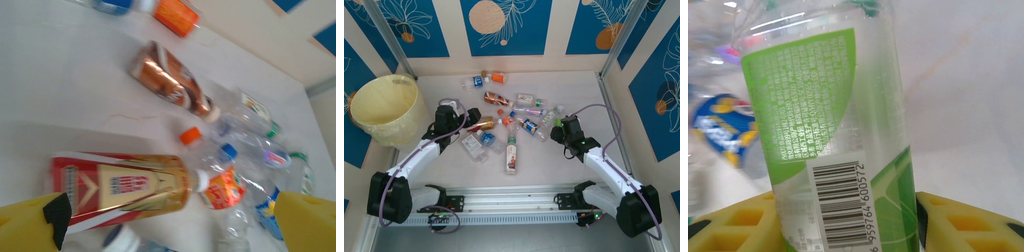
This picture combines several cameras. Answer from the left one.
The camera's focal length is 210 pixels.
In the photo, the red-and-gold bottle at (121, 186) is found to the left of the gripper.
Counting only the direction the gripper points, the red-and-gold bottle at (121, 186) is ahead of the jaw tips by 68 mm.
